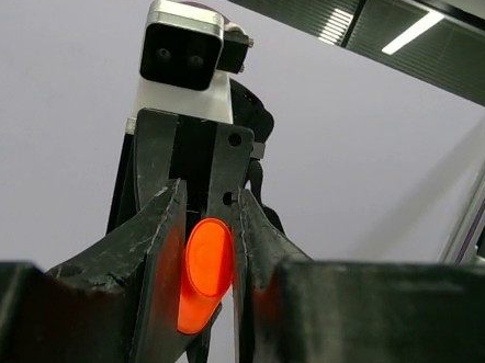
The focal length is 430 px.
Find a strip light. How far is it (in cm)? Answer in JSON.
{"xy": [431, 18], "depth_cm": 299.4}
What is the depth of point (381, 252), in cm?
70.6
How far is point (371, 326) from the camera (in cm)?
3.1
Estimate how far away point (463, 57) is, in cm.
295.5
